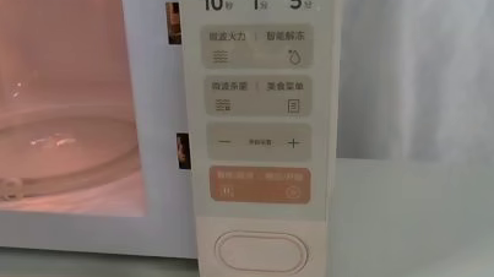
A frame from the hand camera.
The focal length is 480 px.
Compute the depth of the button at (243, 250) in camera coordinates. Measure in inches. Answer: 11.8
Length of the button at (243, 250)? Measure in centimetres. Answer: 5.6
